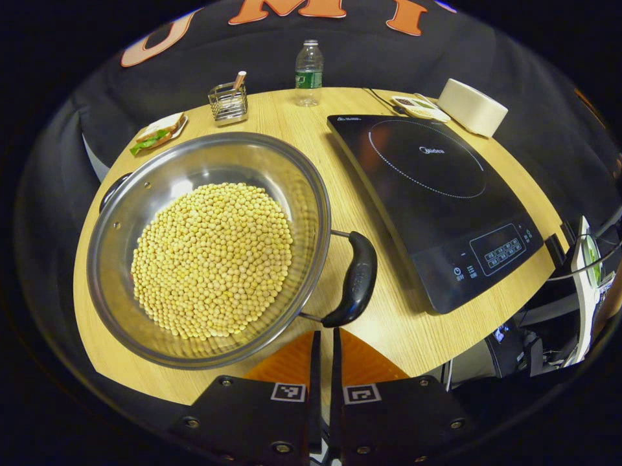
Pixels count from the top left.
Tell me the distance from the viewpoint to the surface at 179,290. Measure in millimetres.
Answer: 168 millimetres
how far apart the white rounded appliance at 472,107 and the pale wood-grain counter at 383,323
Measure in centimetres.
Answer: 61.8 centimetres
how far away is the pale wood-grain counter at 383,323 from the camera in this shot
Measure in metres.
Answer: 0.168 metres
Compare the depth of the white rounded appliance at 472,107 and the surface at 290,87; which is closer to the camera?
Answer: the white rounded appliance at 472,107
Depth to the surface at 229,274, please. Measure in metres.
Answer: 0.178 metres
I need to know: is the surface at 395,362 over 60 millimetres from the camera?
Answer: yes
